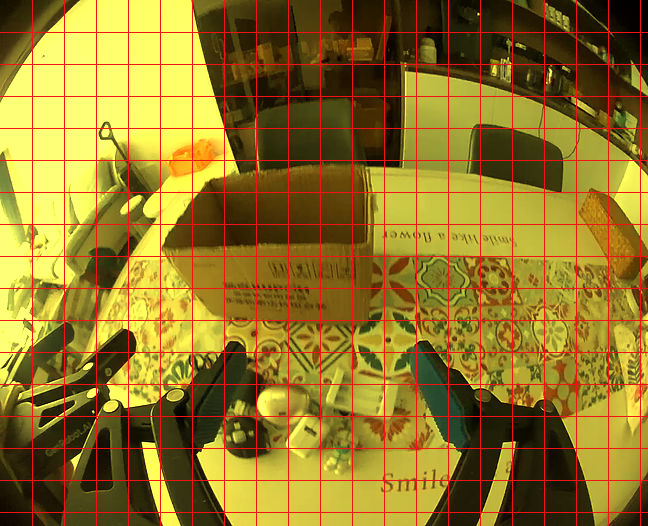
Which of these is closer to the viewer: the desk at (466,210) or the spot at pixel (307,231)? The spot at pixel (307,231).
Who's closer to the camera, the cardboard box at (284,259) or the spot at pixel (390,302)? The cardboard box at (284,259).
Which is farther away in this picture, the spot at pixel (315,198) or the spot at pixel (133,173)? The spot at pixel (133,173).
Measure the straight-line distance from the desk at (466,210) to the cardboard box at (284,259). Approx. 41.8 cm.
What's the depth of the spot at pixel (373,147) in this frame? Approx. 110.7 cm.
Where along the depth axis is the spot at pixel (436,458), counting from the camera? Approx. 20.7 cm.
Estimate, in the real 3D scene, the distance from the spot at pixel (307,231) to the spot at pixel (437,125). Approx. 83.7 cm.
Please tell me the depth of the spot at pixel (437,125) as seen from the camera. Approx. 80.1 cm.
